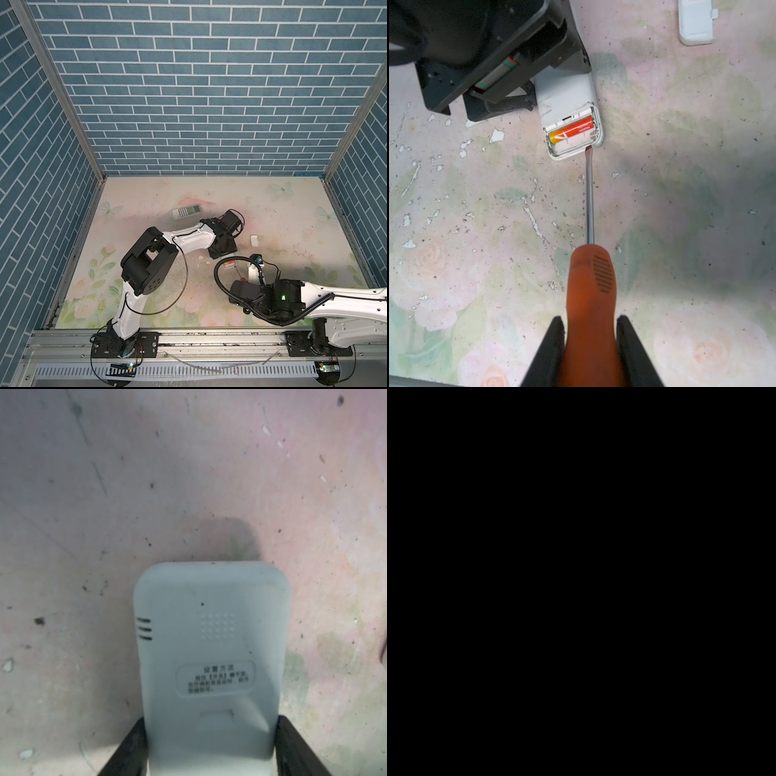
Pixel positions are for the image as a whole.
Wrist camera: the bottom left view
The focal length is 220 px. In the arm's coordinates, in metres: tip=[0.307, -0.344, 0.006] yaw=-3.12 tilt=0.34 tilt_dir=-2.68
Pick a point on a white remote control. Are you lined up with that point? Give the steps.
White remote control: pixel (211, 644)
Where the gripper would land: (209, 726)
Error right in the picture ≈ -0.002 m
Error up in the picture ≈ 0.042 m
Picture right, in the arm's axes = (cos(yaw), sin(yaw)) = (cos(-3.12), sin(-3.12)) = (-1.000, -0.022)
Picture up, in the arm's axes = (-sin(yaw), cos(yaw)) = (0.022, -1.000)
Move = error right × picture right + error up × picture up = -0.002 × (-1.000, -0.022) + 0.042 × (0.022, -1.000) = (0.003, -0.042) m
Target = tip + move = (0.307, -0.344) + (0.003, -0.042) = (0.310, -0.386) m
Length of the move = √(0.003² + (-0.042)²) = 0.042 m
Lined up (within 0.02 m)? 0.042 ≥ 0.02, so no
